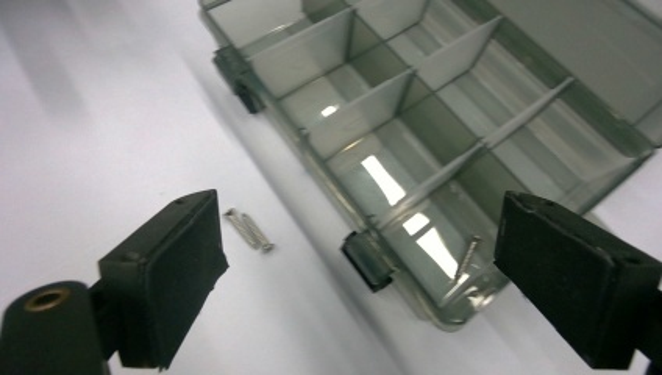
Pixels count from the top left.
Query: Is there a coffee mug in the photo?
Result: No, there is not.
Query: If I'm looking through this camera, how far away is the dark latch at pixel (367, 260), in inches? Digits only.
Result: 5.5
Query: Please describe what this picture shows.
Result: The picture shows a transparent divided organizer box lying open on a white surface, with small metal screws nearby and black gripper fingers at the lower edges.
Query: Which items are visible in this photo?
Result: A clear compartmented box with dark latches, several small screws, a white surface and black gripper fingers are visible.
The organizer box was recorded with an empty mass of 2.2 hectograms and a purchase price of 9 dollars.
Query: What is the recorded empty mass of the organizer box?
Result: 2.2 hectograms
